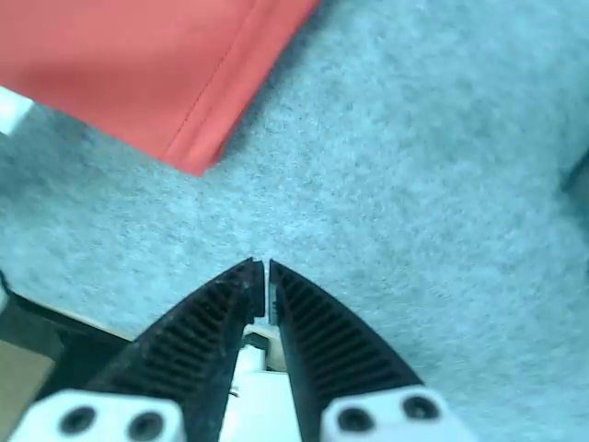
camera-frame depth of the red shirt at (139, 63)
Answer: 174mm
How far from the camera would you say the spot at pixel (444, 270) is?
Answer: 224mm
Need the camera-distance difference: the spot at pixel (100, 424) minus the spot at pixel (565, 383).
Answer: -198mm
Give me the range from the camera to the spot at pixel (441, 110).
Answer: 178mm
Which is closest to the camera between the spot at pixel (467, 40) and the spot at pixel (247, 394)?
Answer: the spot at pixel (467, 40)
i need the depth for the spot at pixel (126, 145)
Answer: 196mm
